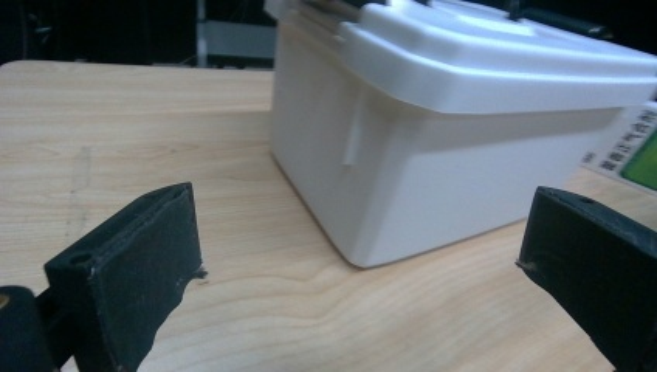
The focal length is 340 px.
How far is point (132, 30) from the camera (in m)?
1.469
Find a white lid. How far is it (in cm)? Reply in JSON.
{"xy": [459, 61], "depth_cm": 13.2}
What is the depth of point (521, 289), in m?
0.233
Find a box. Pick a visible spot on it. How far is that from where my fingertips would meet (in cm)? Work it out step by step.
Where the fingertips would meet: at (357, 208), depth ≈ 11.4 cm
Box: at (445, 103), depth ≈ 13.6 cm
Forward = object depth − fingertip depth = 13.6 − 11.4 = 2.2 cm
Right of the fingertips ≈ 3.8 cm
Down from the fingertips ≈ -4.1 cm
Straight-line distance = √(forward² + right² + down²) = √(2.2² + 3.8² + (-4.1)²) = 6.0 cm
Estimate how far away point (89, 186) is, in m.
0.231
